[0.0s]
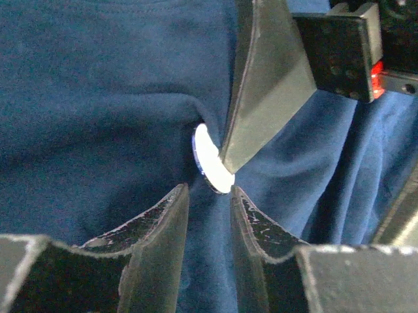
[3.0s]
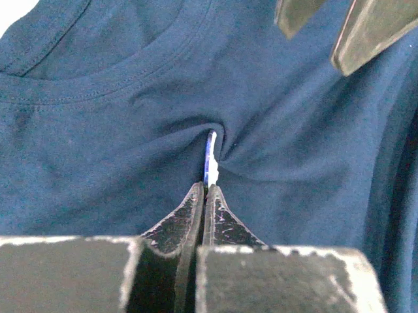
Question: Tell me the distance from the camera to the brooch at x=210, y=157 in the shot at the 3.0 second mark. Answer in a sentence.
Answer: The brooch at x=210, y=157 in the shot at the 3.0 second mark lies at roughly 175 mm from the camera.

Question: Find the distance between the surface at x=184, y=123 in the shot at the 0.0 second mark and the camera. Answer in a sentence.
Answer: The camera is separated from the surface at x=184, y=123 in the shot at the 0.0 second mark by 157 mm.

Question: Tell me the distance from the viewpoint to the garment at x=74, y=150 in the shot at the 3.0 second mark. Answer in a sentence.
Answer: Along the camera's viewing axis, the garment at x=74, y=150 in the shot at the 3.0 second mark is 171 mm out.

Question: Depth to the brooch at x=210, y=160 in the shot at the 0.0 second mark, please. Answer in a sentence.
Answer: The z-distance from the camera to the brooch at x=210, y=160 in the shot at the 0.0 second mark is 157 mm.

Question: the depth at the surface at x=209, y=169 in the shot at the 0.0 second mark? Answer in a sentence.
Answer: Measured from the camera, the surface at x=209, y=169 in the shot at the 0.0 second mark is 155 mm away.

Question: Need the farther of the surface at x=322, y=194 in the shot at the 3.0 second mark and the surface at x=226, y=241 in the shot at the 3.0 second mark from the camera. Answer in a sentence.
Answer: Between the surface at x=322, y=194 in the shot at the 3.0 second mark and the surface at x=226, y=241 in the shot at the 3.0 second mark, the object deeper in the scene is the surface at x=322, y=194 in the shot at the 3.0 second mark.

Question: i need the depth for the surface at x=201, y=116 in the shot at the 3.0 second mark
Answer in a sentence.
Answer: Along the camera's viewing axis, the surface at x=201, y=116 in the shot at the 3.0 second mark is 181 mm out.

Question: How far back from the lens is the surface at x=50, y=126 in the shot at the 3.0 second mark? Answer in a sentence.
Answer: From the lens, the surface at x=50, y=126 in the shot at the 3.0 second mark is about 169 mm away.

